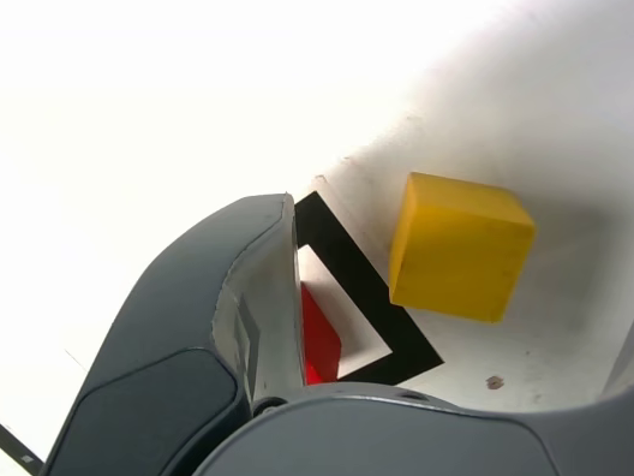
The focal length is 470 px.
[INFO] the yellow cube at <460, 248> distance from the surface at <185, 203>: 12 centimetres
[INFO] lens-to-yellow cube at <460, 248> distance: 16 centimetres
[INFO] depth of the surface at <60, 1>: 18 centimetres
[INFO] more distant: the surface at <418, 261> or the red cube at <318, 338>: the red cube at <318, 338>
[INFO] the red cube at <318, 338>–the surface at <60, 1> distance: 18 centimetres
